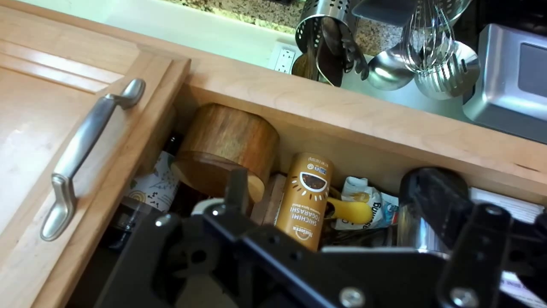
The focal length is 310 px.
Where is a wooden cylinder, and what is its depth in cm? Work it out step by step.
Location: (232, 138)
Edges: (184, 138), (270, 168)
Size in pixels = sqrt((270 - 184)^2 + (168 - 138)^2) = 91 px
True size: about 8.6 cm
Depth = focal length * true size / size in pixels = 310 * 8.6 / 91 = 29.3 cm
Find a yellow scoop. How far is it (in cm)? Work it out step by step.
Location: (354, 211)
Edges: (334, 209), (372, 214)
Size in pixels = sqrt((372 - 334)^2 + (214 - 209)^2) = 38 px
True size: about 4.5 cm
Depth = focal length * true size / size in pixels = 310 * 4.5 / 38 = 36.7 cm
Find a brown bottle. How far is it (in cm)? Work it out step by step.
Location: (299, 223)
Edges: (283, 195), (326, 205)
Size in pixels = sqrt((326 - 283)^2 + (205 - 195)^2) = 44 px
True size: about 4.5 cm
Depth = focal length * true size / size in pixels = 310 * 4.5 / 44 = 31.7 cm
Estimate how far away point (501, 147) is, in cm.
27.7
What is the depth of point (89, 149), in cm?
20.1
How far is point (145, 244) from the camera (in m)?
0.10
